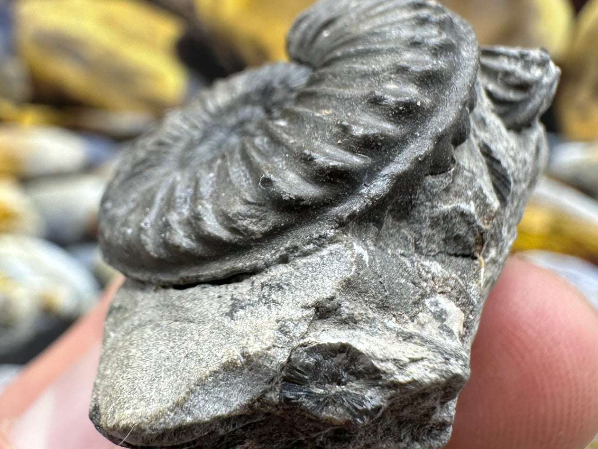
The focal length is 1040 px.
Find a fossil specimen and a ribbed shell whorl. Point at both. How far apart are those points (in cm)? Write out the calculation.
Fossil specimen: at (320, 237), depth ≈ 7.7 cm
Ribbed shell whorl: at (297, 141), depth ≈ 7.8 cm
Offset across the image ≈ 0.7 cm
Depth offset = 7.8 - 7.7 = 0.1 cm
Total distance = √(offset across the image² + depth offset²) = √(0.7² + 0.1²) = 0.7 cm
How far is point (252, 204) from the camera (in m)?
0.08
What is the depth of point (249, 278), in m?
0.08
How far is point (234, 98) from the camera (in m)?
0.10
